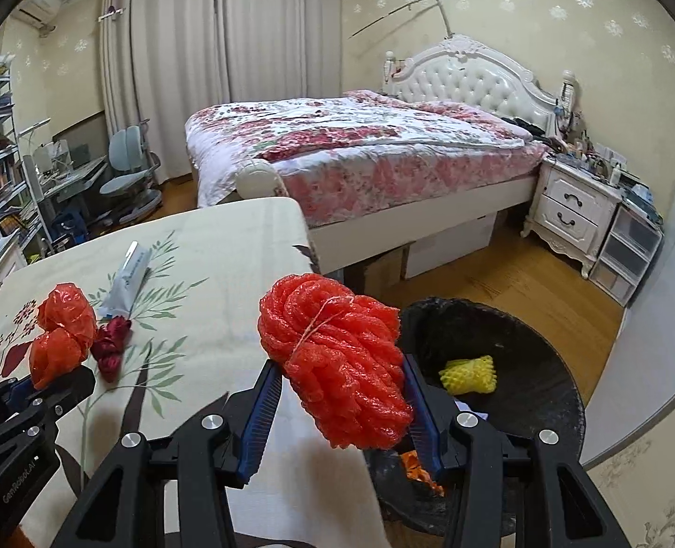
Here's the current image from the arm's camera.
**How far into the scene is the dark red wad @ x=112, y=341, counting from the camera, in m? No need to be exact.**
Depth: 0.18 meters.

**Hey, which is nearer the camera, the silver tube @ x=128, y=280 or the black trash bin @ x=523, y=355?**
It's the silver tube.

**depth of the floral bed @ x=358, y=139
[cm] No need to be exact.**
It's 78 centimeters away.

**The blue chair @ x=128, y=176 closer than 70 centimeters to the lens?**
No

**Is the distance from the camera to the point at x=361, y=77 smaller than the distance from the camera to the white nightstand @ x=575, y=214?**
No

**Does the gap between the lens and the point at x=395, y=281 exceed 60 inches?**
No

